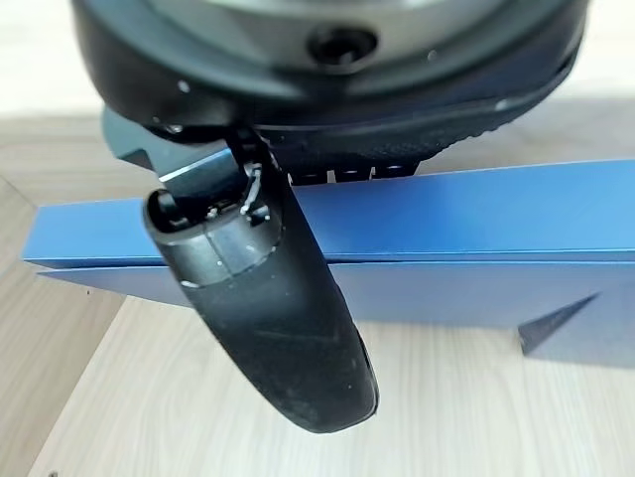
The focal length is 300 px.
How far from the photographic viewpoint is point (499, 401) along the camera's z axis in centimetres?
25.1

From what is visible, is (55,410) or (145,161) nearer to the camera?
(145,161)

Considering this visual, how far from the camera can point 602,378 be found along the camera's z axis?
0.812ft

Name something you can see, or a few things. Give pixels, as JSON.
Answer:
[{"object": "folder", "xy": [476, 219]}]

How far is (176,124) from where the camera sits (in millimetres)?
53

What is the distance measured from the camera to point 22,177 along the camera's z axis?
0.259 m

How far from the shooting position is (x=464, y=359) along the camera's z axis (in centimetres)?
27.2

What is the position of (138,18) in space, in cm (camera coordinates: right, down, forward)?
(-2.4, -3.1, 4.0)

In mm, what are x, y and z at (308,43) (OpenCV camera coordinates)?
(-1, -28, 42)

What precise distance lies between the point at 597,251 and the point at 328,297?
0.073 meters

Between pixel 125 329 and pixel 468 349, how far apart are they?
37.4 cm

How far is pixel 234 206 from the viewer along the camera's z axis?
0.057m

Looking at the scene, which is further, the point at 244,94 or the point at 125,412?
the point at 125,412

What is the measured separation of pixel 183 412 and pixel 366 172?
31.0cm

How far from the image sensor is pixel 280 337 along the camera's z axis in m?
0.064

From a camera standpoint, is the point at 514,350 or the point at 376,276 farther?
the point at 514,350

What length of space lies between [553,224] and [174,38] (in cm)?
9.7

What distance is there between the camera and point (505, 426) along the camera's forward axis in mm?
242
